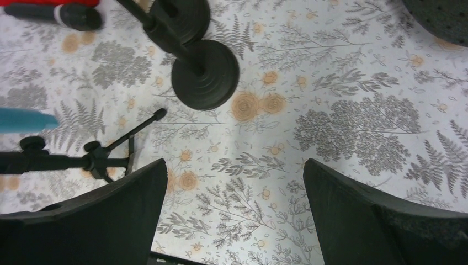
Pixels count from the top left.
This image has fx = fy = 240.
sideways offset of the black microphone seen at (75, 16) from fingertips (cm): 27.3 left
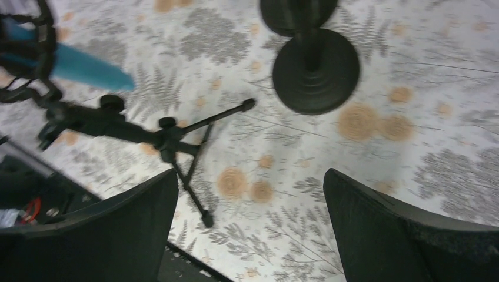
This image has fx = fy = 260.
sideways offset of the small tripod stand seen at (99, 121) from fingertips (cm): 11.6 left
